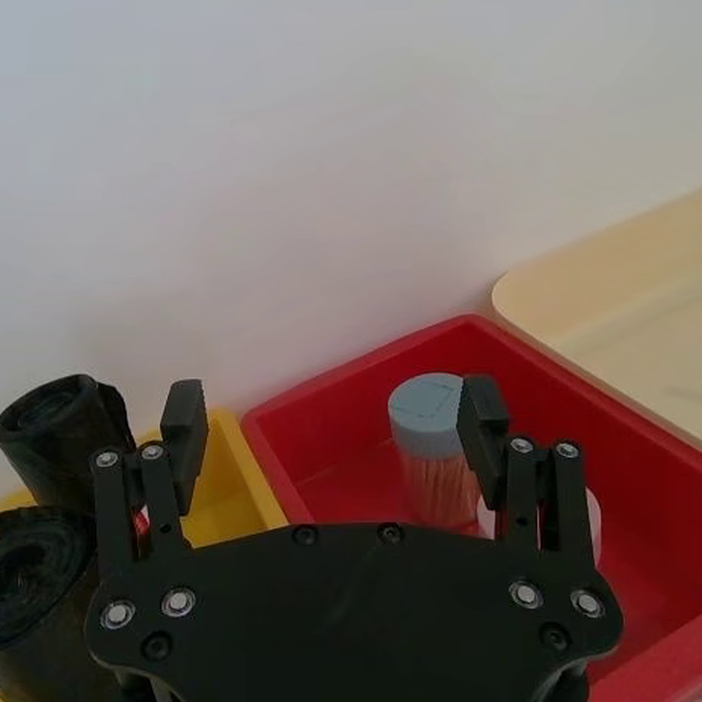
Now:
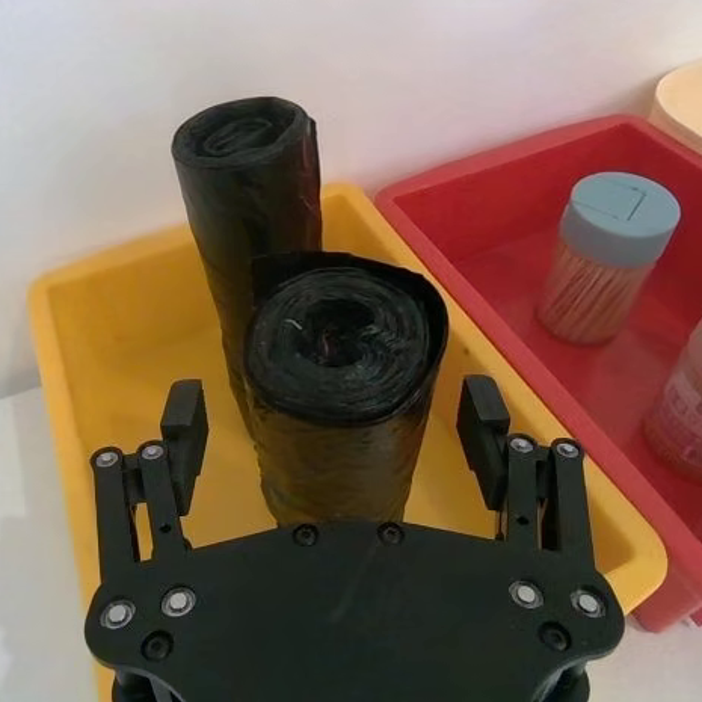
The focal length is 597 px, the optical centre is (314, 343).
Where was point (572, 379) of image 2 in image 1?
hidden
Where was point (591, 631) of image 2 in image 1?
on the gripper
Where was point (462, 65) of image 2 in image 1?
[296, 306]
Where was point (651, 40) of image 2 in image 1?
[476, 254]
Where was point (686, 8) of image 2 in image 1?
[497, 227]
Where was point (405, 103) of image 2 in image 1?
[252, 342]
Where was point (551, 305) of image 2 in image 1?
[410, 496]
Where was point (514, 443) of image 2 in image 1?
on the gripper
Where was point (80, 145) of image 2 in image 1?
out of view
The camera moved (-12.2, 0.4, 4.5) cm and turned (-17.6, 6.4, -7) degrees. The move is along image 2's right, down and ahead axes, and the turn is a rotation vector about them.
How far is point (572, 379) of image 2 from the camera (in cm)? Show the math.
Match in image 1: hidden, so can't triangulate
Depth ≈ 32.7 cm
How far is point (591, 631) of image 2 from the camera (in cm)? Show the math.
Match in image 1: it moves with the camera, so can't triangulate
Depth ≈ 10.8 cm
